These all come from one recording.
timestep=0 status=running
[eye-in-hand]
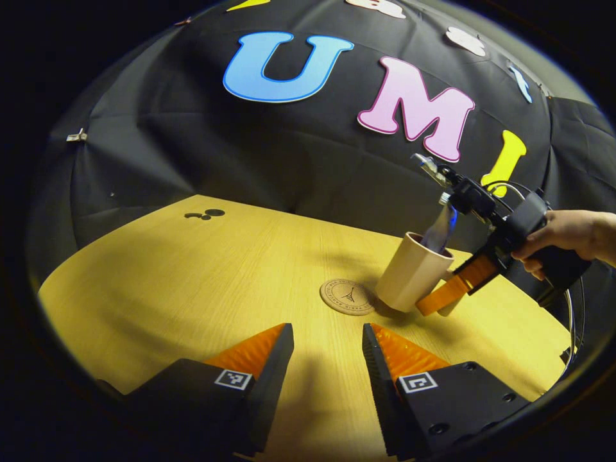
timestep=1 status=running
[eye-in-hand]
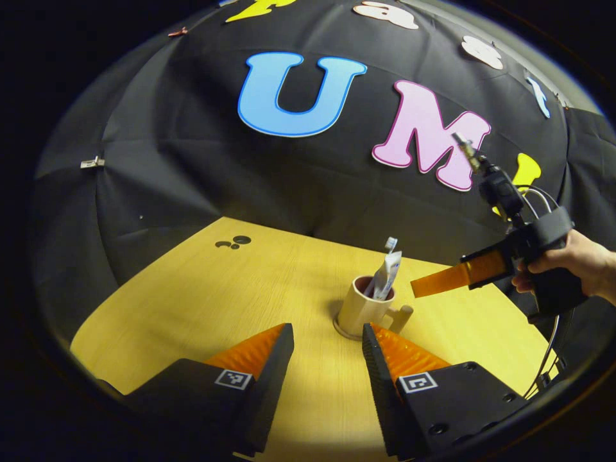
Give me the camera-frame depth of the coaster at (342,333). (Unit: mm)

319 millimeters

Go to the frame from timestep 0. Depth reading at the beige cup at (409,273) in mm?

233 millimeters

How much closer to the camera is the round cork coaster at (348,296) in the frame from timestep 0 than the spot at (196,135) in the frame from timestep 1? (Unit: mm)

216 millimeters

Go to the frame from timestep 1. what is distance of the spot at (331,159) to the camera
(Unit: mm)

526 millimeters

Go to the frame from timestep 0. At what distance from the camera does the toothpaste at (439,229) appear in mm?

232 millimeters

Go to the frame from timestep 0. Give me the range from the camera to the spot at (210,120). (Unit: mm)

450 millimeters

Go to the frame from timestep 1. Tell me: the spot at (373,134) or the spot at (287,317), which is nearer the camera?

The spot at (287,317)

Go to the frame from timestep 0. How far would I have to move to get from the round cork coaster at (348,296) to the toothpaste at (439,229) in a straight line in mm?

170 millimeters

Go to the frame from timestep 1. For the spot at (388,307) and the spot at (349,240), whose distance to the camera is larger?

The spot at (349,240)

